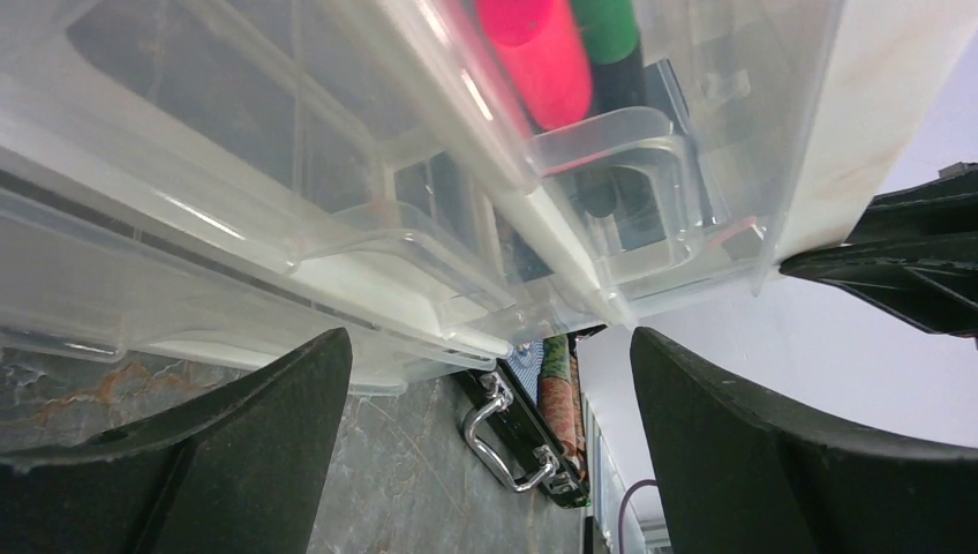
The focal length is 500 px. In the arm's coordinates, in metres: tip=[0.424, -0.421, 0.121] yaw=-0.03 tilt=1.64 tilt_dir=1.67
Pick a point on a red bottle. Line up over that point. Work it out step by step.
Red bottle: pixel (527, 25)
Spot straight below the gripper: (231, 430)
Offset right in the picture ≈ -0.072 m, ignoring height (the point only appears right of the landing spot because of the viewpoint)
Offset up in the picture ≈ 0.005 m
Picture right, in the arm's axes = (cos(yaw), sin(yaw)) = (cos(-0.03), sin(-0.03)) = (1.000, -0.030)
Picture up, in the arm's axes = (-sin(yaw), cos(yaw)) = (0.030, 1.000)
Move = offset right * picture right + offset up * picture up = -0.072 * (1.000, -0.030) + 0.005 * (0.030, 1.000) = (-0.072, 0.007) m
New position = tip + move = (0.424, -0.421) + (-0.072, 0.007) = (0.352, -0.414) m
Length of the move = sqrt((-0.072)^2 + 0.007^2) = 0.072 m
Lined up already (within 0.02 m)? 0.072 >= 0.02, so no
